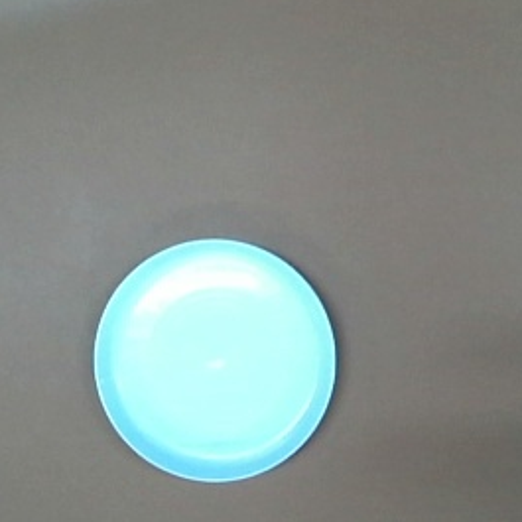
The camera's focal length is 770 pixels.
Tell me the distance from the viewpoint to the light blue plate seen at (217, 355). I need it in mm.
around 594 millimetres

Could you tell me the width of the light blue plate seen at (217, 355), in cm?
around 18.6 centimetres

